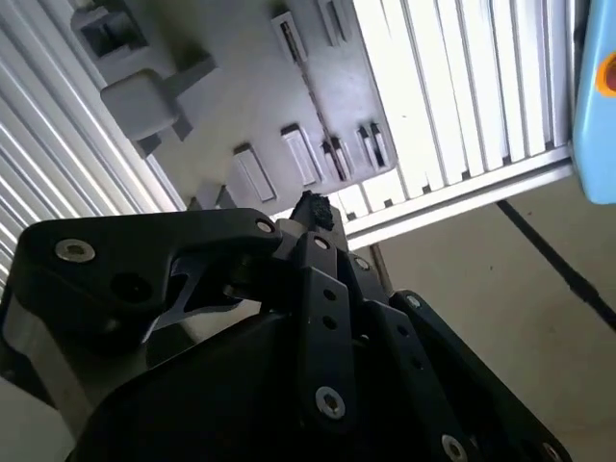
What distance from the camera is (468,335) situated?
63.88 inches

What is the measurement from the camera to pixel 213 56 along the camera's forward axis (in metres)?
0.306

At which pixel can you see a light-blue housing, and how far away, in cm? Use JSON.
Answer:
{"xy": [597, 95], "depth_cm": 30.1}

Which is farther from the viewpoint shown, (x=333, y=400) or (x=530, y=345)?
(x=530, y=345)

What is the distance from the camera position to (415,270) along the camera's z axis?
1430 millimetres

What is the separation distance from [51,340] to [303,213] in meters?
0.095

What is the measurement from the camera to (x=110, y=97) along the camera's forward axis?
188 mm

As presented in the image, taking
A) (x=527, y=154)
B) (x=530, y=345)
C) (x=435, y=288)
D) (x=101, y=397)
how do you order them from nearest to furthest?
(x=101, y=397), (x=527, y=154), (x=435, y=288), (x=530, y=345)

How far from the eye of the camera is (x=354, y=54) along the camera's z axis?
0.306 m

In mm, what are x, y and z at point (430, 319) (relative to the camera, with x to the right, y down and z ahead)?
(35, 25, 107)

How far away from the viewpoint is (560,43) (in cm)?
31.0

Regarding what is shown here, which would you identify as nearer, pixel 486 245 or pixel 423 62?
pixel 423 62

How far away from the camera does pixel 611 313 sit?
76.8 cm

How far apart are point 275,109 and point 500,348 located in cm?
172.7

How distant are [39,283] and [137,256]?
0.017 metres

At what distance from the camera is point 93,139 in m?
0.345

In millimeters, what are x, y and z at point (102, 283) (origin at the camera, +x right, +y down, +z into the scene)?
(-36, 9, 67)

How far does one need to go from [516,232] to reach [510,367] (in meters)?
0.753

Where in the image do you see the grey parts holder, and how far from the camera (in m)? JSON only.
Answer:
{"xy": [259, 95], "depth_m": 0.321}
